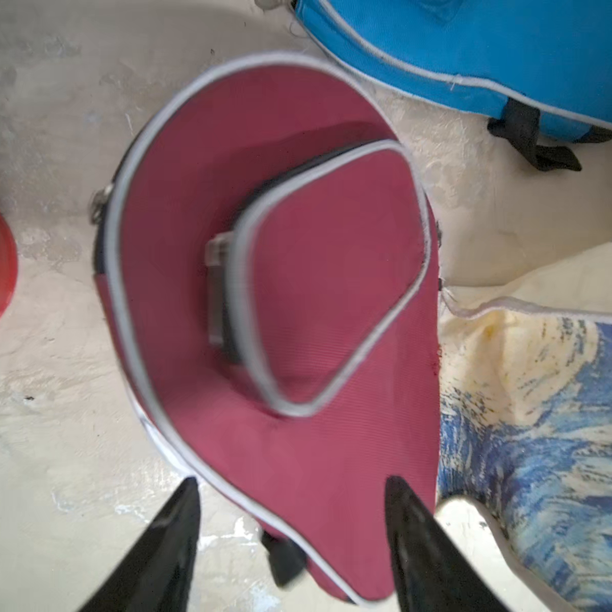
- distance from fingertips to the blue cover at (588, 60): 29.3 cm.
